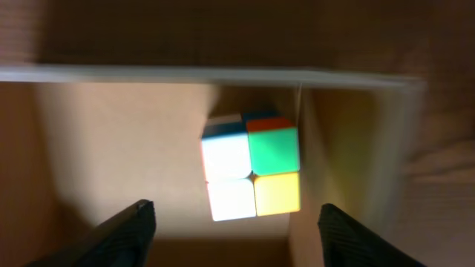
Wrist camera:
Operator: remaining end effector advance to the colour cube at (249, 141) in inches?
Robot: 1.6 inches
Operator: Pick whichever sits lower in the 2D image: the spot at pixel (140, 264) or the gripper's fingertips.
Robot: the spot at pixel (140, 264)
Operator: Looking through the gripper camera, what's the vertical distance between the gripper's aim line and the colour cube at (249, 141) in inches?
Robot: 0.6 inches up
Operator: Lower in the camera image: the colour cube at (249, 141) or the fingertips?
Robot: the fingertips
